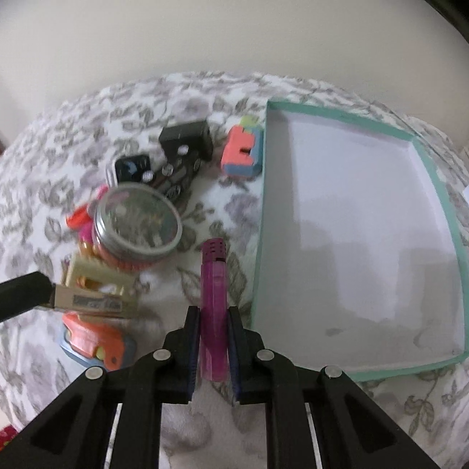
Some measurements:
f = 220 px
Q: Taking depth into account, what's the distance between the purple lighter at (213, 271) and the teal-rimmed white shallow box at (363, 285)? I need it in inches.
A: 5.1 inches
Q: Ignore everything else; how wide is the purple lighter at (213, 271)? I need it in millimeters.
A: 14 millimeters
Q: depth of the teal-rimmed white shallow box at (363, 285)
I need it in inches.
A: 6.0 inches
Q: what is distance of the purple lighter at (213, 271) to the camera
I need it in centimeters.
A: 12.6 centimeters
